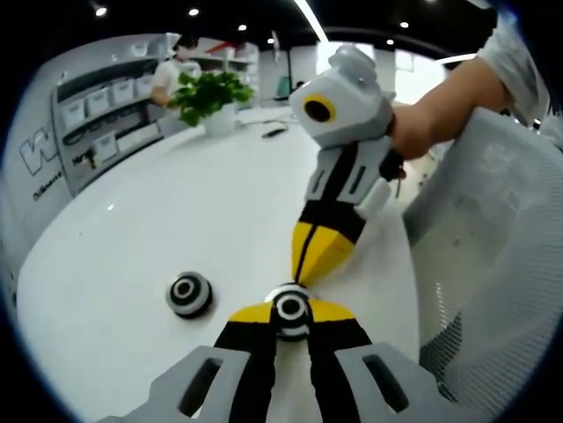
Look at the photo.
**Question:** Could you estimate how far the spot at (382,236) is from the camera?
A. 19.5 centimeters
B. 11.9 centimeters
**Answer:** A

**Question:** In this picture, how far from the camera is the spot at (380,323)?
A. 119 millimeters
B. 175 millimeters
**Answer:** A

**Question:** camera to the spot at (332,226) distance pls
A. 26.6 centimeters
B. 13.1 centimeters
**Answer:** B

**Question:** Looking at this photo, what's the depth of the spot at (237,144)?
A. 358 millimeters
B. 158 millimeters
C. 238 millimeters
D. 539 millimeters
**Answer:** D

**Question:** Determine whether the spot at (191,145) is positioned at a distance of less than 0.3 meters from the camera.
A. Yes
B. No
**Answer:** B

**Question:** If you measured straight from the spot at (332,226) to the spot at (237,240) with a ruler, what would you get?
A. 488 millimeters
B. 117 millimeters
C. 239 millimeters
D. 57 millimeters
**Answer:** B

